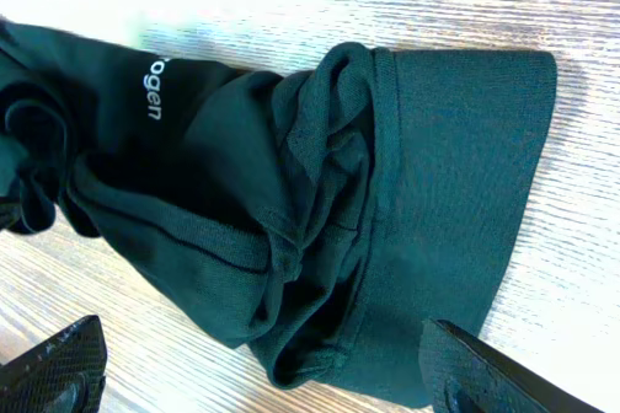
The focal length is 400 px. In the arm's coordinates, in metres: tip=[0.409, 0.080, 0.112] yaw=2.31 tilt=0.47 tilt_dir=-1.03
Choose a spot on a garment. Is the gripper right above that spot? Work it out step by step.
Garment: pixel (300, 181)
Spot straight below the gripper: (375, 197)
Gap right in the picture: about -0.027 m
Gap up in the picture: about 0.010 m
Picture right, in the arm's axes = (cos(yaw), sin(yaw)) = (cos(2.31), sin(2.31)) = (-0.674, 0.739)
Picture up, in the arm's axes = (-sin(yaw), cos(yaw)) = (-0.739, -0.674)
Move = gap right * picture right + gap up * picture up = -0.027 * (-0.674, 0.739) + 0.010 * (-0.739, -0.674) = (0.011, -0.027) m
Target = tip + move = (0.409, 0.080) + (0.011, -0.027) = (0.420, 0.053) m
Length of the move = sqrt(0.011^2 + (-0.027)^2) = 0.029 m
Lined up (within 0.02 m)? 0.029 >= 0.02, so no
